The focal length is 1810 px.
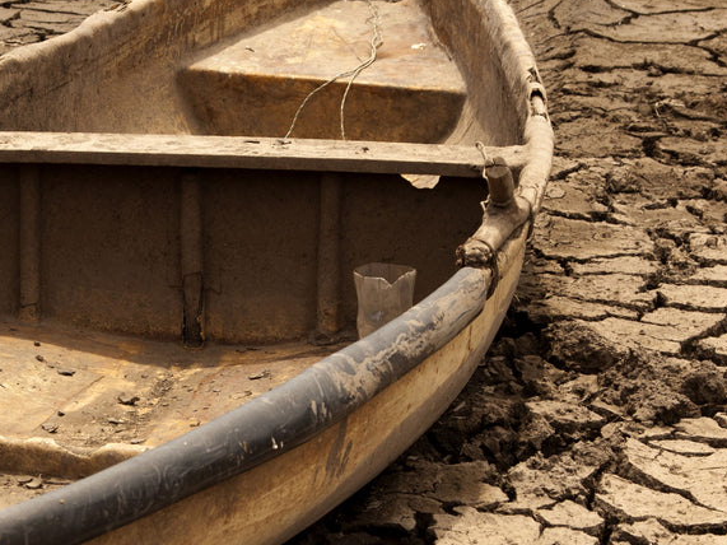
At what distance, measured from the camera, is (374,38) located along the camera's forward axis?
240 inches

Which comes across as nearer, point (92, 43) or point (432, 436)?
point (432, 436)

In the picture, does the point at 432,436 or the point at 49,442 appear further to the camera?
the point at 432,436

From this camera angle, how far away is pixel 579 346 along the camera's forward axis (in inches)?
188

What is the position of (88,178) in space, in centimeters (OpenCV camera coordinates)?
(-71, -24, 466)

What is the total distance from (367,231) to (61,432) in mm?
1079

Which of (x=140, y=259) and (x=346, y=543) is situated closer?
(x=346, y=543)

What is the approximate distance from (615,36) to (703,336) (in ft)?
8.40

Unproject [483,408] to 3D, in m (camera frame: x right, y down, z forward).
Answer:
(0.29, 0.33, 4.44)

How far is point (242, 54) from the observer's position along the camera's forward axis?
19.3 feet

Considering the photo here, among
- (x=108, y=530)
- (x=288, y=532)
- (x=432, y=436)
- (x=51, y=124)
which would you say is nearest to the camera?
(x=108, y=530)

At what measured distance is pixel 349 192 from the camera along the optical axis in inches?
184

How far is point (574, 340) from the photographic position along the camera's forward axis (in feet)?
15.7

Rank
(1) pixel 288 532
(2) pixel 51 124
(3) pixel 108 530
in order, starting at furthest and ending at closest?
(2) pixel 51 124
(1) pixel 288 532
(3) pixel 108 530

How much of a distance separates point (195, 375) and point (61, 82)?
4.02ft

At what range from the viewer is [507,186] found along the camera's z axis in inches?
162

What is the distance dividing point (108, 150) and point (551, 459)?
1.31 meters

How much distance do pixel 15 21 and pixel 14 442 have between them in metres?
3.76

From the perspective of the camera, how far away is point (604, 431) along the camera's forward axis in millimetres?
4388

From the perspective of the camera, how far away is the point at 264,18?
20.5ft

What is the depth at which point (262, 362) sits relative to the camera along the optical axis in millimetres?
4412

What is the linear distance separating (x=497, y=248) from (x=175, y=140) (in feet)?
3.33

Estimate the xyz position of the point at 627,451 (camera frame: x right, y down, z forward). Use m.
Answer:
(0.61, 0.42, 4.30)
